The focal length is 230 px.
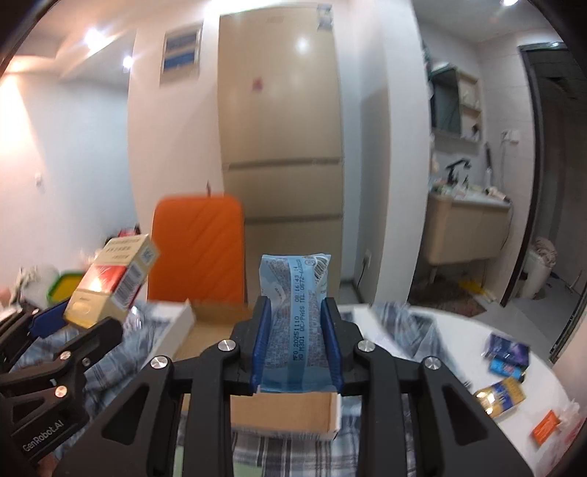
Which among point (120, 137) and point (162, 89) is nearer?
point (162, 89)

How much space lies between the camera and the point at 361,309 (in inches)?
15.53

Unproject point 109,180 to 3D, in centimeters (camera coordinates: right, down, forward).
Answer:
(-249.9, -88.4, 222.5)

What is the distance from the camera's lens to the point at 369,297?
1375 millimetres

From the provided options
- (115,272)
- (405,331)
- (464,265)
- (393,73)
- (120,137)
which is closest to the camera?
(115,272)

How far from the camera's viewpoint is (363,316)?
0.374m

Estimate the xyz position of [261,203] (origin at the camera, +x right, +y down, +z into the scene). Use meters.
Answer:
(-0.134, -0.182, 0.960)

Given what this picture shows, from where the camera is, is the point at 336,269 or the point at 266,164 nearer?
the point at 266,164

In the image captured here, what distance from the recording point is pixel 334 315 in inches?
4.14

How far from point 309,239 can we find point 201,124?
3.478 feet

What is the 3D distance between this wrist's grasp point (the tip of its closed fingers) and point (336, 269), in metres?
1.003

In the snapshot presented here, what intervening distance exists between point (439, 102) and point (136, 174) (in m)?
2.331

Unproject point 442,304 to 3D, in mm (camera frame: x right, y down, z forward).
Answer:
(1142, 452, 1406)

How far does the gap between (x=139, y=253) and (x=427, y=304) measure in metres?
1.772

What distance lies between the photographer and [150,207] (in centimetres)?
146.8

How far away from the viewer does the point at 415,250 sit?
115.1cm

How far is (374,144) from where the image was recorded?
3.758 ft

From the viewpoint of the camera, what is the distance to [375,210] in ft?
4.029

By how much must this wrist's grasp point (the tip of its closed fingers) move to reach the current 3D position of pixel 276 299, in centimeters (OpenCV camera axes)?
(-1.0, -0.8, -1.1)

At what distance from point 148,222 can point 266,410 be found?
5.762 ft

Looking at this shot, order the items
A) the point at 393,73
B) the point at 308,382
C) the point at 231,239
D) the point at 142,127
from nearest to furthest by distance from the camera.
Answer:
1. the point at 308,382
2. the point at 231,239
3. the point at 393,73
4. the point at 142,127

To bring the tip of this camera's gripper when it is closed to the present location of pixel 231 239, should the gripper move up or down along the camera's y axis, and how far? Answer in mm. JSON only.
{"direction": "up", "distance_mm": 51}

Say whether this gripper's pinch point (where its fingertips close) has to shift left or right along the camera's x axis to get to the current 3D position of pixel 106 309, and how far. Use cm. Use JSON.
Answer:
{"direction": "left", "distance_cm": 11.8}

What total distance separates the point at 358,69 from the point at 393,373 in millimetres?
1668

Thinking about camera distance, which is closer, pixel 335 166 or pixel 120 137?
pixel 335 166

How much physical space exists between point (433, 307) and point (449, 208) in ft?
2.553

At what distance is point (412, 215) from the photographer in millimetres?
1069
